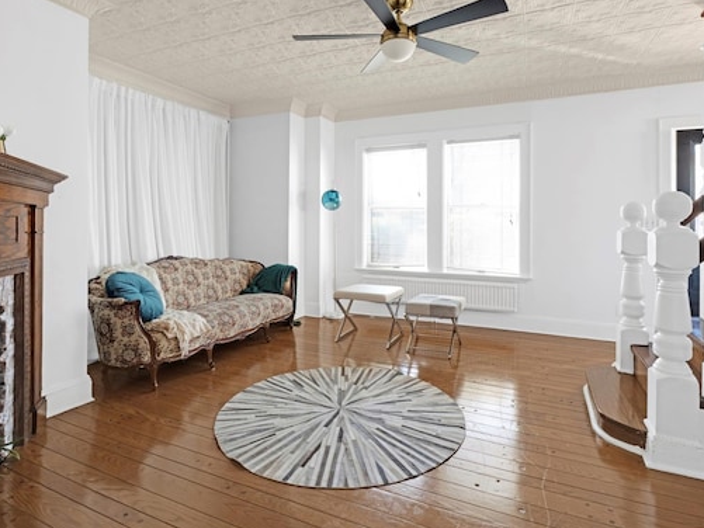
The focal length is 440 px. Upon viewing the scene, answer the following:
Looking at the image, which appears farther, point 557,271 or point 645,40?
point 557,271

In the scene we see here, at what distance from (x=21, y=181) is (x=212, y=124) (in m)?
3.66

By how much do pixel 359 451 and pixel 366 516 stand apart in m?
0.52

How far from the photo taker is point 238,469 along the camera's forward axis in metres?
2.33

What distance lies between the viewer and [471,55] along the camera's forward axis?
316 cm

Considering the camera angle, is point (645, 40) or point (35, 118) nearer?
point (35, 118)

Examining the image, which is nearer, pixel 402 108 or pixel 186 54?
pixel 186 54

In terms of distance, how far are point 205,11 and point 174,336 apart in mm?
2504

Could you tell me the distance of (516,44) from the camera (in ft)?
12.9

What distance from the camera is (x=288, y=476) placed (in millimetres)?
2241

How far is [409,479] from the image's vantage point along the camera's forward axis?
2226 mm

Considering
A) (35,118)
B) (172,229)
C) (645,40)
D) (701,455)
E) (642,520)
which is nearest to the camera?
(642,520)

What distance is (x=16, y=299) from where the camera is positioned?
248cm

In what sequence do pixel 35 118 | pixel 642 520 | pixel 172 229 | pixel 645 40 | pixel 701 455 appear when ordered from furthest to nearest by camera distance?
pixel 172 229 → pixel 645 40 → pixel 35 118 → pixel 701 455 → pixel 642 520

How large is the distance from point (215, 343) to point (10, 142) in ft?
7.16

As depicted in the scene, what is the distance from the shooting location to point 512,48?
4.02m

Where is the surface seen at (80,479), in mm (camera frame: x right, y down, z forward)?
(-1366, 1083, 2237)

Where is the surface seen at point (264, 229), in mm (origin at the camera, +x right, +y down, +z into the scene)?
(-1173, -467, 5914)

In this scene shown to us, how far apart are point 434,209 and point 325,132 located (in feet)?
6.16

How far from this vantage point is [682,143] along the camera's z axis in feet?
15.5

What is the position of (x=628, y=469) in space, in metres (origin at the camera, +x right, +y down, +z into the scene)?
(1.43, 1.06, 2.34)

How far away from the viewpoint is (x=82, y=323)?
3.20 m

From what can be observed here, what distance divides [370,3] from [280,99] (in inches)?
132
